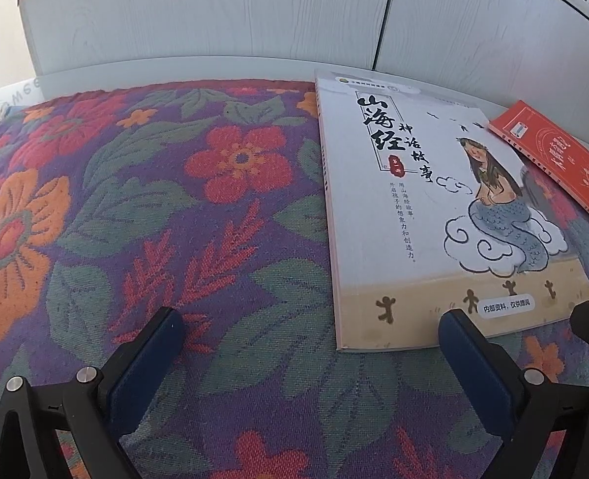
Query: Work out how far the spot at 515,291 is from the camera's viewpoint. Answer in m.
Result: 0.12 m
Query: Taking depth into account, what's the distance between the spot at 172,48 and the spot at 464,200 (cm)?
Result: 34 cm
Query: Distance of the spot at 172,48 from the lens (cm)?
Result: 28 cm
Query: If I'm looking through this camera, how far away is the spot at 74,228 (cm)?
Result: 13 cm
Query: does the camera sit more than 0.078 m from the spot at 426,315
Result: yep
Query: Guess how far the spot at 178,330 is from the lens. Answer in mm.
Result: 103 mm
